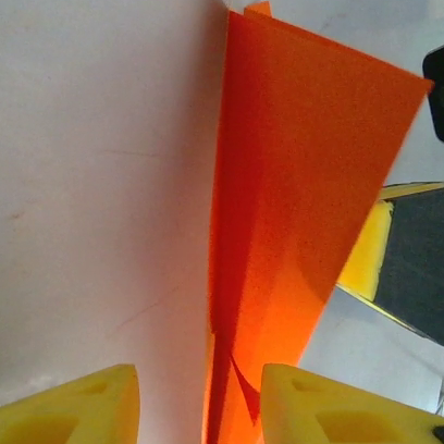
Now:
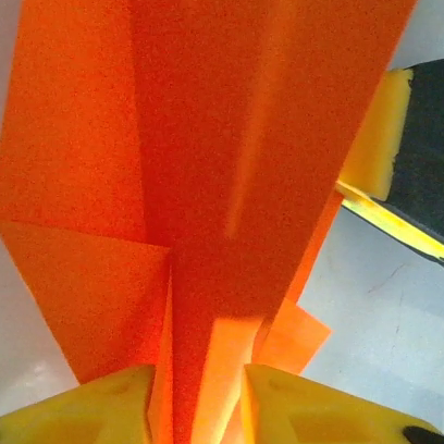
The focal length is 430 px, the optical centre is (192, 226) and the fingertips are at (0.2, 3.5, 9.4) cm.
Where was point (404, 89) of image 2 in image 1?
[387, 217]
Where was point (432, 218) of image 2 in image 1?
[404, 312]
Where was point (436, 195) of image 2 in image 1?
[407, 296]
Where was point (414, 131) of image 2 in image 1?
[393, 249]
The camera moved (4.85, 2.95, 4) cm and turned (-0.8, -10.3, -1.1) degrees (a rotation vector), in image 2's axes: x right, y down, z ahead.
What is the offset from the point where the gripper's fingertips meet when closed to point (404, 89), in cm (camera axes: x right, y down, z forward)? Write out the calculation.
In image 1: (387, 217)
Lens distortion: small
Without the rotation = (387, 217) rotated by (0.8, 10.3, 1.1) degrees = (490, 215)
Shift in y = 215 - 89 = 126 px
Pixels from centre = 215 - 226 = -11 px
Depth = (focal length · move down - pixels from centre · move ahead) / shift = (430 · 2.95 - (-11) · 4) / 126 = (1268.5 - (-44)) / 126 = 1312.5 / 126 = 10.4 cm
Right of the camera = (x - centre x) · depth / focal length = (404 - 192) · 10.4 / 430 = 5.1 cm
Down from the camera = (y - centre y) · depth / focal length = (89 - 226) · 10.4 / 430 = -3.3 cm
Offset = (right, down, depth) - fingertips = (5.1, -3.3, 10.4) - (0.2, 3.5, 9.4) = (4.9, -6.8, 1.0) cm
Between the fingers? no
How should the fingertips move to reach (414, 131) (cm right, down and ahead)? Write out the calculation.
In image 1: (393, 249)
Lens distortion: small
Without the rotation = (393, 249) rotated by (0.8, 10.3, 1.1) degrees = (496, 250)
Shift in y = 250 - 131 = 119 px
Pixels from centre = 250 - 226 = 24 px
Depth = (focal length · move down - pixels from centre · move ahead) / shift = (430 · 2.95 - 24 · 4) / 119 = (1268.5 - 96) / 119 = 1172.5 / 119 = 9.9 cm
Right of the camera = (x - centre x) · depth / focal length = (414 - 192) · 9.9 / 430 = 5.1 cm
Down from the camera = (y - centre y) · depth / focal length = (131 - 226) · 9.9 / 430 = -2.2 cm
Offset = (right, down, depth) - fingertips = (5.1, -2.2, 9.9) - (0.2, 3.5, 9.4) = (4.9, -5.7, 0.5) cm
Between the fingers? no
